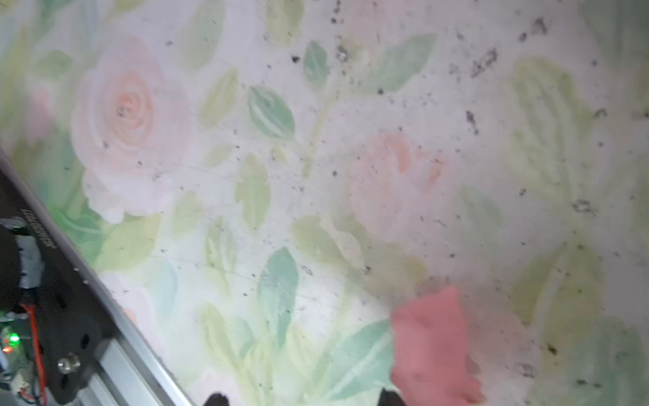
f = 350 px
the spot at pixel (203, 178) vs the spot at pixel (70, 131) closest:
The spot at pixel (203, 178).
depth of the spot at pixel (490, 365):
14.3 centimetres.
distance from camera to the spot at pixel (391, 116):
16.1 centimetres.
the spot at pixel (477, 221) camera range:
14.7 centimetres.
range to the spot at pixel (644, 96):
13.1 centimetres.
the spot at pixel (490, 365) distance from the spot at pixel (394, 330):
3.9 centimetres.
